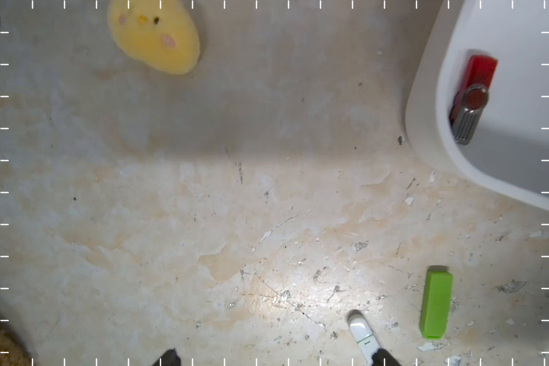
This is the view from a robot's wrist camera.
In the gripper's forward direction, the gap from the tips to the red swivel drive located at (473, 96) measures 13.2 cm.
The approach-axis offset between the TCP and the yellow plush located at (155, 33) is 13.9 cm.
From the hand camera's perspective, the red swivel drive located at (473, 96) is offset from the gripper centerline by 8.1 cm up.
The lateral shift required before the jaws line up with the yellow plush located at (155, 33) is 8.6 cm to the left.
